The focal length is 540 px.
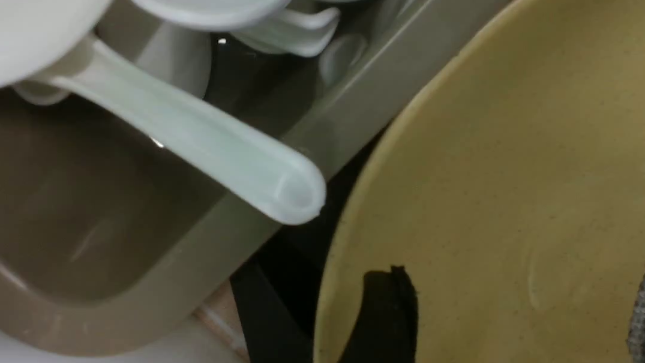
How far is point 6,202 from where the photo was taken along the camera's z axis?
0.141 metres

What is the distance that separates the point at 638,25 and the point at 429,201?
7.8cm

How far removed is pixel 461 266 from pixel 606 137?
2.67 inches

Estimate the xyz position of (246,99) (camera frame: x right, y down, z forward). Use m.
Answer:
(-0.029, -0.031, 0.202)

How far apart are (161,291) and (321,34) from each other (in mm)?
85

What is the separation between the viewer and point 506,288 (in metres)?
0.206

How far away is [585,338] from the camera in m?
0.215

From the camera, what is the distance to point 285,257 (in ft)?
0.685

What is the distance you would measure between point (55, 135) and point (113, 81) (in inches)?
1.80

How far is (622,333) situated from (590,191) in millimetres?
60

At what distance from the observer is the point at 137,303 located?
0.427 ft

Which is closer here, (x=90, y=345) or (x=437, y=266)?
(x=90, y=345)

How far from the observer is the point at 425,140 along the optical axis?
0.145 m

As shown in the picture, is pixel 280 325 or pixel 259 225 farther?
pixel 280 325

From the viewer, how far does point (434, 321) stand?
0.189 metres

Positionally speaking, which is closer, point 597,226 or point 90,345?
point 90,345

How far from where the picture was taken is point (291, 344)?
7.80 inches

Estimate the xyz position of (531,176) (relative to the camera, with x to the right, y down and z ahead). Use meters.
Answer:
(0.074, -0.002, 0.192)

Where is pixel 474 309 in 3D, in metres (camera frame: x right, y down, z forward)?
(0.055, 0.047, 0.199)

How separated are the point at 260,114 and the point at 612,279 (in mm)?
149

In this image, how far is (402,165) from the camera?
143 mm
